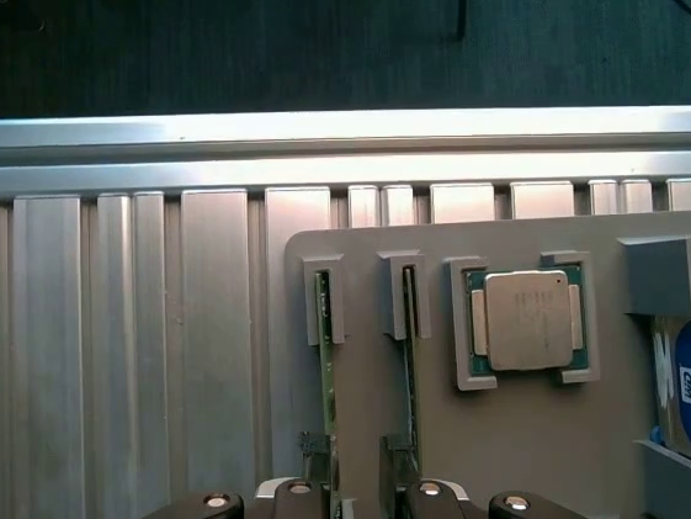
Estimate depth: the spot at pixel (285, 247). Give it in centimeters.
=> Looks like 23.0 cm.
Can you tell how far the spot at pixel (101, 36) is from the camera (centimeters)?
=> It's roughly 106.4 cm from the lens.
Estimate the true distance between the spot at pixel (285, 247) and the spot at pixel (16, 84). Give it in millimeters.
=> I get 1138 mm.
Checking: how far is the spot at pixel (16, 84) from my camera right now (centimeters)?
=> Close to 104.3 cm.
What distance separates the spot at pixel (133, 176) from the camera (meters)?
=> Roughly 0.229 m.
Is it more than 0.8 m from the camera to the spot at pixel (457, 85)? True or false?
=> true
